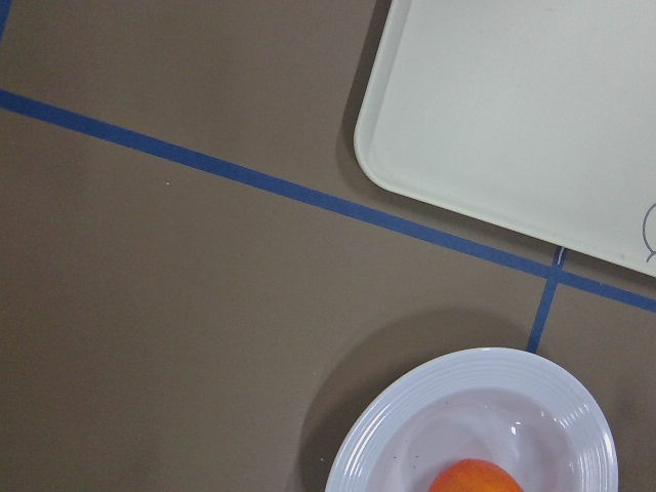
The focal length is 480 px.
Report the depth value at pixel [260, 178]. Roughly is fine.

0.31 m.

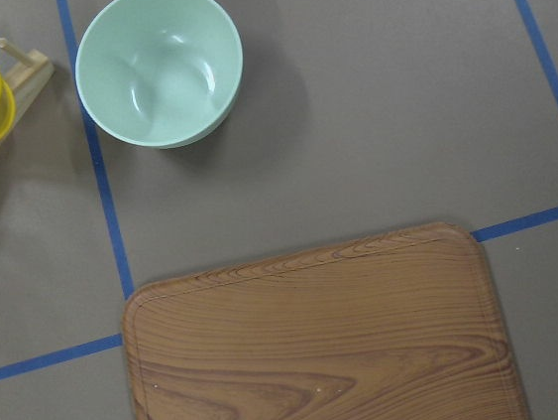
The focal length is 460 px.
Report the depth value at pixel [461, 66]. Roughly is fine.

0.40 m.

